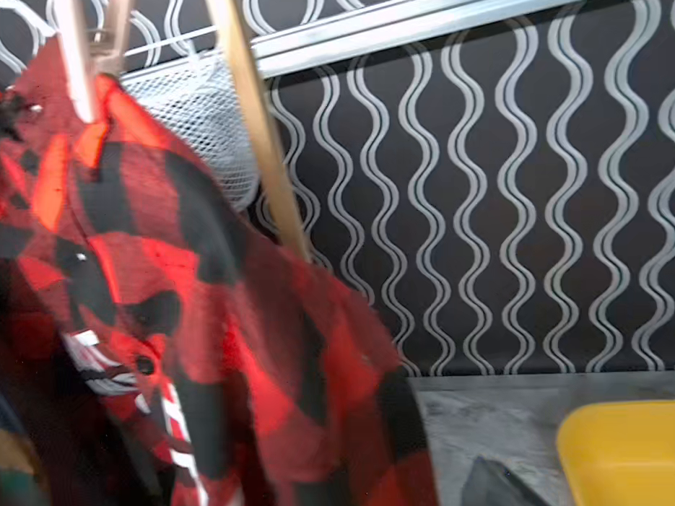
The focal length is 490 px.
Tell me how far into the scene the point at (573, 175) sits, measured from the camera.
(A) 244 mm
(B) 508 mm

B

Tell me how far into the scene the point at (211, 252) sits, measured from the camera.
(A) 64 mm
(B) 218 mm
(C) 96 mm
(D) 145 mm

D

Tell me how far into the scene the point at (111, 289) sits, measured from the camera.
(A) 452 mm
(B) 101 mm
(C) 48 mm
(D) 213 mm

D

